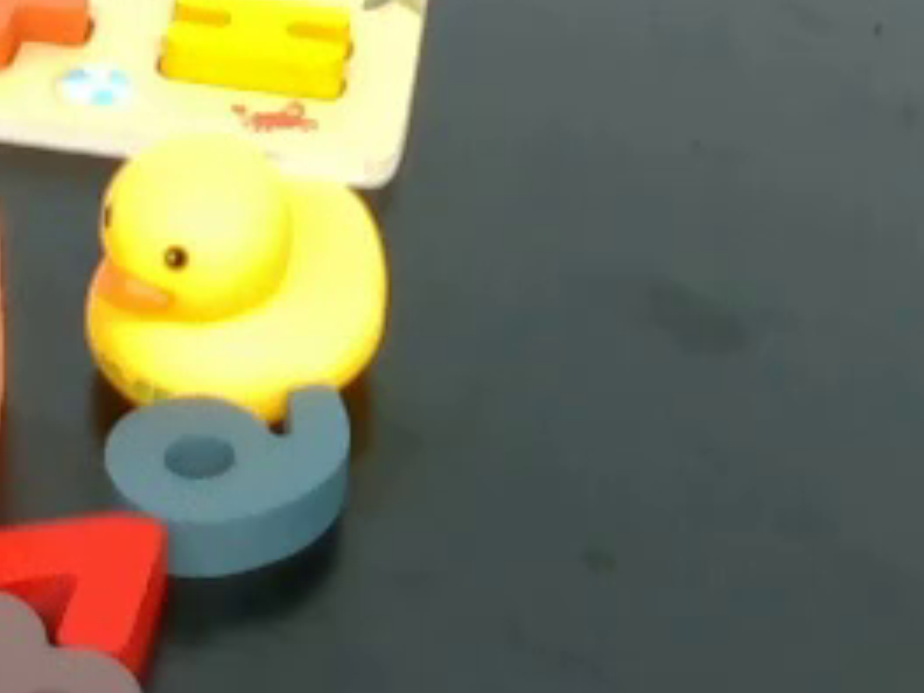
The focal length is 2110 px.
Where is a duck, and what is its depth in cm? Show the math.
Pixel: (232, 267)
Opposite edges: (104, 256), (387, 300)
Size in the image = sqrt((387 - 104)^2 + (300 - 256)^2) = 286 px
Actual size: about 3.7 cm
Distance from the camera = focal length * actual size / size in the image = 2110 * 3.7 / 286 = 27.3 cm
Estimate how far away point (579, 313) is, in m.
0.300
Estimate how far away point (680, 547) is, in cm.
26.7
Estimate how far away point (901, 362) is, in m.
0.301
